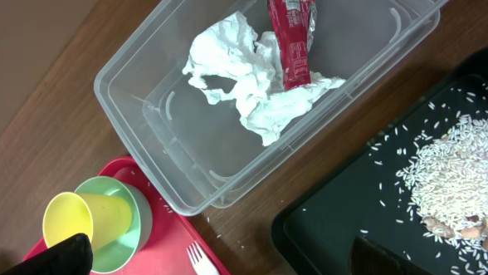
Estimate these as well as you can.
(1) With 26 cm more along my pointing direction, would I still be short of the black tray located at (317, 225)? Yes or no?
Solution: No
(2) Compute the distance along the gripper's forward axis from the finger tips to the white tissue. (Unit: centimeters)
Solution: Approximately 22.9 cm
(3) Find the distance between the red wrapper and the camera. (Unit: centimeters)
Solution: Approximately 27.8 cm
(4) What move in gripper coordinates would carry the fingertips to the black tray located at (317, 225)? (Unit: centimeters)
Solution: 10.6 cm right, 12.8 cm down and 16.3 cm forward
